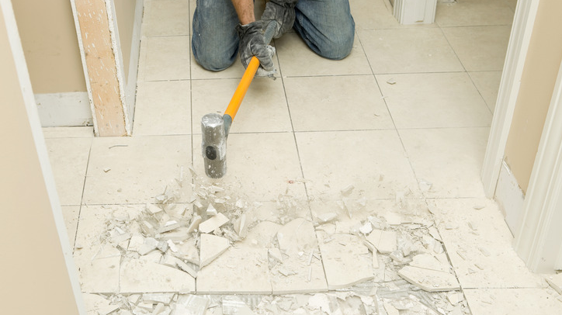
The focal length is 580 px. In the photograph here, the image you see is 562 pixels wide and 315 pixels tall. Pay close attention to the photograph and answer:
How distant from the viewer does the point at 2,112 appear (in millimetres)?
801

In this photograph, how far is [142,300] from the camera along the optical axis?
4.91 ft

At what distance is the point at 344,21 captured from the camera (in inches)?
99.6

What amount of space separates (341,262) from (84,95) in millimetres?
1081

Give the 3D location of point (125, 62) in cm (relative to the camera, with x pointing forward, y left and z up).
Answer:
(214, 57, 35)

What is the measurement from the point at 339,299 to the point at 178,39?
5.23 feet

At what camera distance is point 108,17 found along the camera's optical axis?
6.08 feet

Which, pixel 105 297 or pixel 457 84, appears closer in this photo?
pixel 105 297

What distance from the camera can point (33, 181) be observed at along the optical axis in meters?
0.92

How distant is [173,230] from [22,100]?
0.87 meters

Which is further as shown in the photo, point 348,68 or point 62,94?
point 348,68

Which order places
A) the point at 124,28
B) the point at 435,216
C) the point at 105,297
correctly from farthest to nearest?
the point at 124,28
the point at 435,216
the point at 105,297

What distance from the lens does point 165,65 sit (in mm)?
2480

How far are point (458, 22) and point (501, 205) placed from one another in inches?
52.7

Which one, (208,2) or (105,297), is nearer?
(105,297)

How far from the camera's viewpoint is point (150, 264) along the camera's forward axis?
1.59 metres

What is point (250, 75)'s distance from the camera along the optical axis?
2.02 meters

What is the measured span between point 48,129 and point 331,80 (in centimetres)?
111

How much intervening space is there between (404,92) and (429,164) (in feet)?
1.53

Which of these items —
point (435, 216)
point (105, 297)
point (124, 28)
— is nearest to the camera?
point (105, 297)

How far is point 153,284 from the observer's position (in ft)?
5.06

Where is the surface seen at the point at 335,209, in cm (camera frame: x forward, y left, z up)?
(179, -17, -16)

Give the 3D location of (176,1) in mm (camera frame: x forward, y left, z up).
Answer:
(2984, 535, 797)
